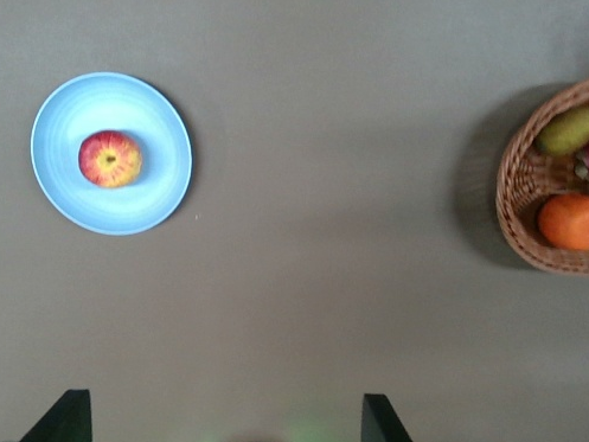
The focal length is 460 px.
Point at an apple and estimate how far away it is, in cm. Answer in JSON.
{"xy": [108, 153], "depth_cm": 52.6}
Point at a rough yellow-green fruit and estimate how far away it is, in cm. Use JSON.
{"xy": [573, 128], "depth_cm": 52.2}
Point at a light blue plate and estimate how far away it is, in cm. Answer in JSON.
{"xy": [101, 100], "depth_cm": 56.5}
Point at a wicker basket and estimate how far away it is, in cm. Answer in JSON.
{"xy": [530, 175], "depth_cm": 59.2}
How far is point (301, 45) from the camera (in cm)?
55.2
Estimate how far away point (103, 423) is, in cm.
72.3
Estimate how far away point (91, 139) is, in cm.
52.3
